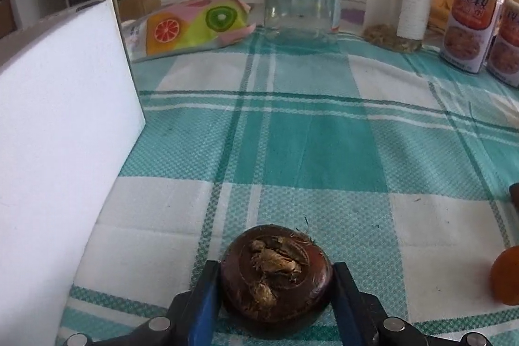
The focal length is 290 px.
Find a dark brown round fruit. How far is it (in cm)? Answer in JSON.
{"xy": [276, 281], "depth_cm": 10.0}
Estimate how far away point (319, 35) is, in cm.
28.8
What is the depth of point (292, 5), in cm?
26.8
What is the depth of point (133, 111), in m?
0.175
